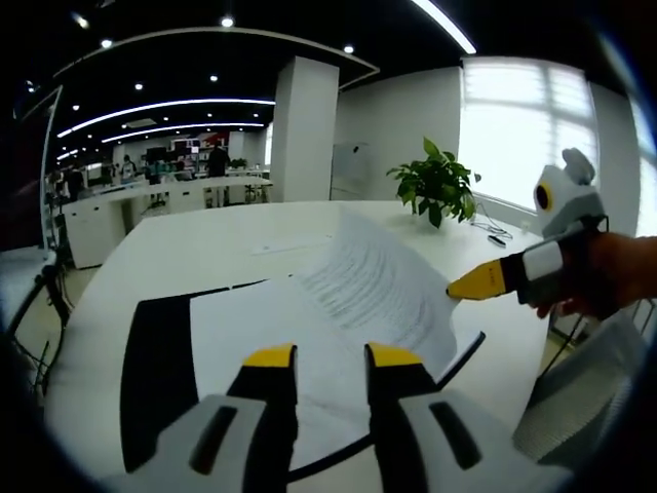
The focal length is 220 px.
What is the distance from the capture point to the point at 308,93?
2.386 metres

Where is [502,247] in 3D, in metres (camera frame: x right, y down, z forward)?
(0.751, 0.002, 0.727)

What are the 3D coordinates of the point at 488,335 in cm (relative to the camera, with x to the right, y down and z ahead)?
(25.4, 14.3, 25.9)

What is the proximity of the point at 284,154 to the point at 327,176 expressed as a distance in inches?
28.97

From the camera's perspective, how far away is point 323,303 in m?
0.322

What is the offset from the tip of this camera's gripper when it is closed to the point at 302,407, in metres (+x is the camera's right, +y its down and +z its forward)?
(-0.031, 0.094, 0.047)

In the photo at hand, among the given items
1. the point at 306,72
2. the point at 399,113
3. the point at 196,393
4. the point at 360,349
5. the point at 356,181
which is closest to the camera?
the point at 196,393

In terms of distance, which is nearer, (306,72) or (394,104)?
(306,72)

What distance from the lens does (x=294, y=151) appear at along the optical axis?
2.620 meters

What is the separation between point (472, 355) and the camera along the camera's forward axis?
0.738ft

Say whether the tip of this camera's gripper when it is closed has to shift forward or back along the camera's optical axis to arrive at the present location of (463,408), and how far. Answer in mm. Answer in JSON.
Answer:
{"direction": "back", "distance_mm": 73}

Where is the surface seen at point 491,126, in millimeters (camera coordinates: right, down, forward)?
(1762, -1315, 1608)

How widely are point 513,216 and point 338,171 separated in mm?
2844

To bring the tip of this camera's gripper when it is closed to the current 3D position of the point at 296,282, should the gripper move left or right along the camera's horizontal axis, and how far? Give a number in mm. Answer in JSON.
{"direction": "left", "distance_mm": 64}

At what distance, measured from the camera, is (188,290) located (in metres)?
0.321

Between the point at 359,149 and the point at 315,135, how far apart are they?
807 mm

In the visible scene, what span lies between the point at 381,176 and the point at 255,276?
2977mm

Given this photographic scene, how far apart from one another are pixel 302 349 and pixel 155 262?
0.427m

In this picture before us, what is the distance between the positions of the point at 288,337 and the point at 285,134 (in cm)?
280.8

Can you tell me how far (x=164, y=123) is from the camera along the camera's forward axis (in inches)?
161.83

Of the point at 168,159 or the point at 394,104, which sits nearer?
the point at 394,104

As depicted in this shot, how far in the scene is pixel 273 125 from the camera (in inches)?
110.33

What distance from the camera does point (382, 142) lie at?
2909 millimetres

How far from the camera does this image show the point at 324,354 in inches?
9.00

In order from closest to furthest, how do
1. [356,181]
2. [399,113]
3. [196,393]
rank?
[196,393] → [399,113] → [356,181]

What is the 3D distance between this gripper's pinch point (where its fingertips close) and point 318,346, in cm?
14.1

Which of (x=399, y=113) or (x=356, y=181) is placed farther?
(x=356, y=181)
